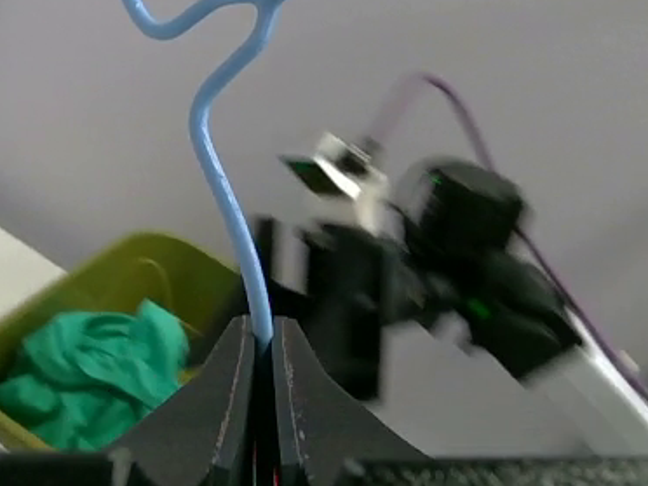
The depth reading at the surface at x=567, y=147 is 77.4 centimetres.
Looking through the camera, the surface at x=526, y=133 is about 77.9 centimetres away.
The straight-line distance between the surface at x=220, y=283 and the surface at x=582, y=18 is 50.3 centimetres.
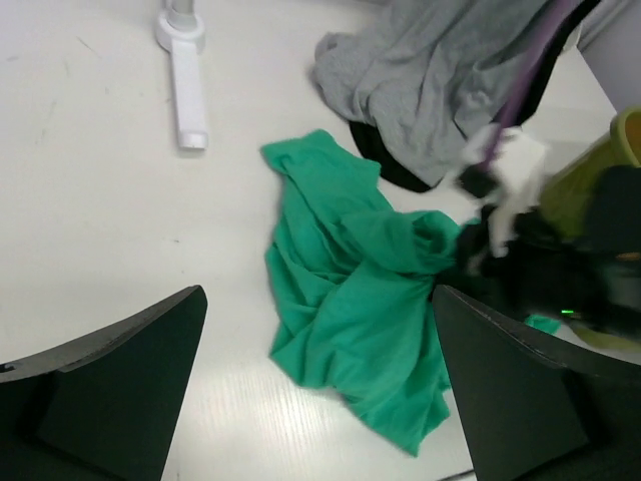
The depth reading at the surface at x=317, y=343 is 35.0 centimetres.
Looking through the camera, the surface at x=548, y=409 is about 7.4 centimetres away.
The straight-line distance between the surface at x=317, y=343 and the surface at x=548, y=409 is 28.5 centimetres.
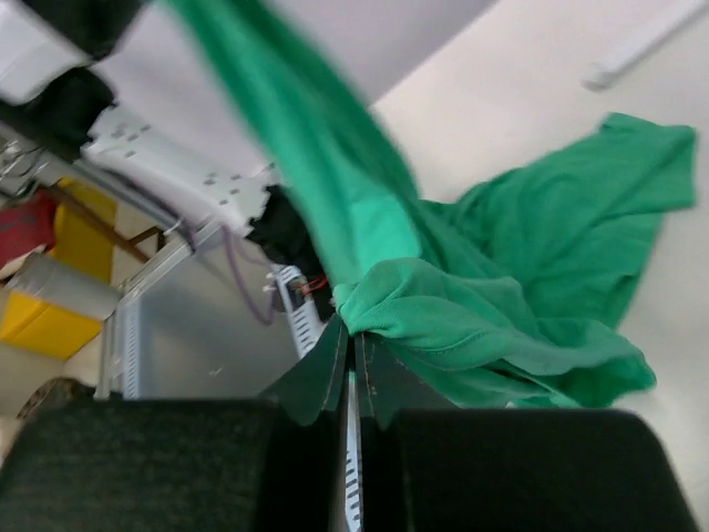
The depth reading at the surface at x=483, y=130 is 59.5 centimetres.
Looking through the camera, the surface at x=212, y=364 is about 68.6 centimetres away.
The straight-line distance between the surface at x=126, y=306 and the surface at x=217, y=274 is 27.1 centimetres.
